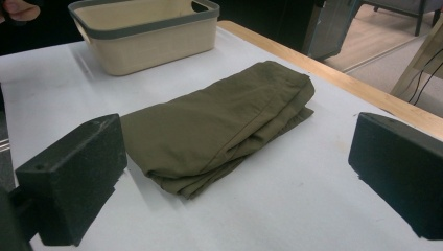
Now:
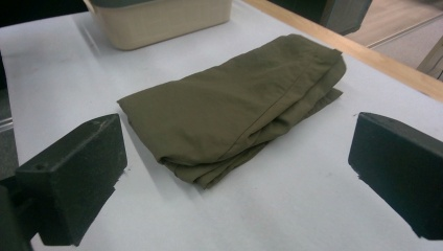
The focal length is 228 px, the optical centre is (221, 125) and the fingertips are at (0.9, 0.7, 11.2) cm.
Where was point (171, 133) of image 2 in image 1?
[158, 149]
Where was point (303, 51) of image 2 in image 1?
[276, 76]
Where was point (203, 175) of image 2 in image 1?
[186, 187]
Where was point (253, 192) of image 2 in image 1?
[232, 202]
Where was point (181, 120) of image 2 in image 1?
[167, 138]
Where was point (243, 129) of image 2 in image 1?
[222, 144]
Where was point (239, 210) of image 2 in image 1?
[219, 218]
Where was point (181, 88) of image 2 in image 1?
[168, 109]
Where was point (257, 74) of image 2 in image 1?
[236, 96]
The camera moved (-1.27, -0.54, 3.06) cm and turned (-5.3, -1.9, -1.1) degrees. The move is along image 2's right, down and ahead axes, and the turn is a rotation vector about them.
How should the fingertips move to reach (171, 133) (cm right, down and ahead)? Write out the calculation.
Same point in image 1: (158, 149)
Lens distortion: small
Corrected for the turn = (158, 149) rotated by (5.3, 1.9, 1.1) degrees = (166, 127)
Parallax in y = 127 - 133 = -6 px, too small to triangulate
Estimated depth: about 23.4 cm
Right of the camera = (x - centre x) * depth / focal length = (171 - 221) * 23.4 / 228 = -5.1 cm
Down from the camera = (y - centre y) * depth / focal length = (133 - 125) * 23.4 / 228 = 0.8 cm
Offset = (right, down, depth) - fingertips = (-5.1, 0.8, 23.4) - (0.9, 0.7, 11.2) = (-6.0, 0.1, 12.2) cm
Would closing now pinch that exact spot? no
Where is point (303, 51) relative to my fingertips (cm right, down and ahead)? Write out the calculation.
Same point in image 1: (276, 76)
Lens distortion: small
Corrected for the turn = (276, 76) rotated by (5.3, 1.9, 1.1) degrees = (287, 54)
Parallax in x = 287 - 303 = -16 px
Pixels from centre = 287 - 221 = 66 px
Depth = (focal length * move right - pixels from centre * move ahead) / parallax = (228 * (-1.27) - 66 * 3.06) / (-16) = (-289.56 - 201.96) / (-16) = -491.52 / (-16) = 30.7 cm
Right of the camera = (x - centre x) * depth / focal length = (303 - 221) * 30.7 / 228 = 11.0 cm
Down from the camera = (y - centre y) * depth / focal length = (51 - 125) * 30.7 / 228 = -10.0 cm
Offset = (right, down, depth) - fingertips = (11.0, -10.0, 30.7) - (0.9, 0.7, 11.2) = (10.1, -10.7, 19.5) cm
Would closing now pinch that exact spot? no
